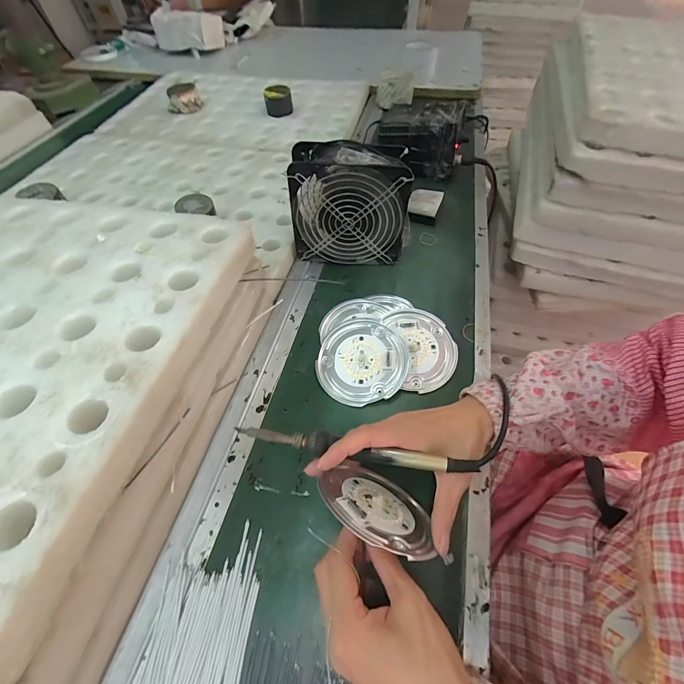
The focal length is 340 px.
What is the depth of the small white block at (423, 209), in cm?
55.9
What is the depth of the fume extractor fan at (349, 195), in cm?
45.2
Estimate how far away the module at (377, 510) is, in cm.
27.8
